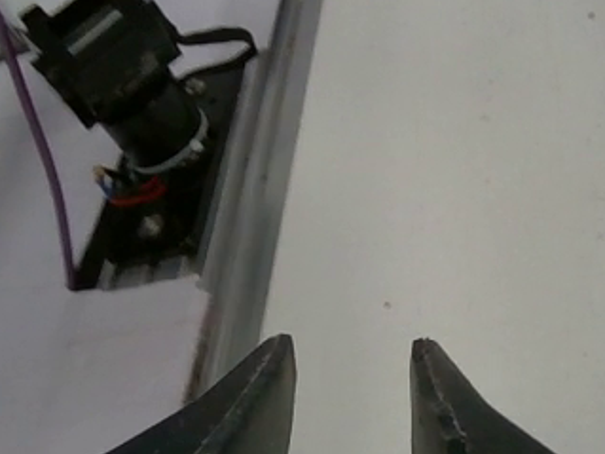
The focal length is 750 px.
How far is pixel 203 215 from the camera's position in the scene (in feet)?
1.676

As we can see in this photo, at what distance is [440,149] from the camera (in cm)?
45.9

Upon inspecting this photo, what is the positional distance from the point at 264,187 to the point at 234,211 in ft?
0.089

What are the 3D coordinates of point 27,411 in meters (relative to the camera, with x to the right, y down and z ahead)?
(-0.168, 0.114, 0.467)

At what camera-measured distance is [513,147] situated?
1.418 ft

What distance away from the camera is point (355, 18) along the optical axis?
60.6 centimetres

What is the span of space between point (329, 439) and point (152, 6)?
0.291 metres

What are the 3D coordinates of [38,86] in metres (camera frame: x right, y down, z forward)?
(-0.262, -0.139, 0.785)

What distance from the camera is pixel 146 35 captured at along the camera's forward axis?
486mm

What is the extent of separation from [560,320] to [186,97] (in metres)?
0.314

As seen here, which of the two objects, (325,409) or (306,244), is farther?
(306,244)

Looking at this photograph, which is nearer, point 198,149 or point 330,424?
point 330,424

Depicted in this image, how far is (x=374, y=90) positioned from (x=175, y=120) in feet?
0.460

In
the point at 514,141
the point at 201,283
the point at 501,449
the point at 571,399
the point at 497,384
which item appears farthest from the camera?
the point at 201,283

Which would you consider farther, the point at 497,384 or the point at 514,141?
the point at 514,141

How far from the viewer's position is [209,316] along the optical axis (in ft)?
1.490

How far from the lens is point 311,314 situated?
16.36 inches

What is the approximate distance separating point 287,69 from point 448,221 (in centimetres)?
25.3

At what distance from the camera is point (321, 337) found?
0.401 m

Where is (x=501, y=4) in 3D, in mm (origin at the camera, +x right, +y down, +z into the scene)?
(144, -159, 531)

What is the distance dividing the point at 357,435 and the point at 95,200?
0.329 metres

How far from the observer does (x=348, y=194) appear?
1.538 ft

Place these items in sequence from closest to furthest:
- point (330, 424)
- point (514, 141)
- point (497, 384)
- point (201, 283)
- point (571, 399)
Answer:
point (571, 399) → point (497, 384) → point (330, 424) → point (514, 141) → point (201, 283)
